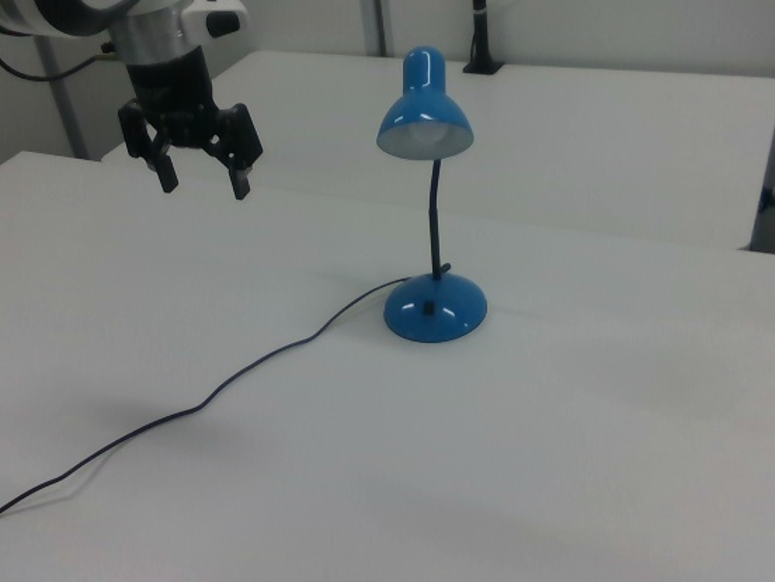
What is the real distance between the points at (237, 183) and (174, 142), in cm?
7.7
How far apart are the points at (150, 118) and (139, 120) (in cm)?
2.3
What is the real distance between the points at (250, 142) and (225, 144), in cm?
2.6
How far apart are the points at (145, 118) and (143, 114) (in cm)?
0.5
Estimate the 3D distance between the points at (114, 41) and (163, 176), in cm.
17.5
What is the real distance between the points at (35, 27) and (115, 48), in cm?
10.8
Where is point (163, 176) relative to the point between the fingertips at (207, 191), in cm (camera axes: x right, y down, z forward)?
-4.7, -1.7, -0.2
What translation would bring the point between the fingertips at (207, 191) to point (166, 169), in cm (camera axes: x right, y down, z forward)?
-4.5, -2.5, 0.1
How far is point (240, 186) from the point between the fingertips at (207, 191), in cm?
5.3
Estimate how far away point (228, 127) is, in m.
0.842
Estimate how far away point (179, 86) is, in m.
0.816
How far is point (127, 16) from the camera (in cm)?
76.6
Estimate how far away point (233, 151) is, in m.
0.885
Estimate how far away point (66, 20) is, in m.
0.682
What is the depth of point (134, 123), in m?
0.887
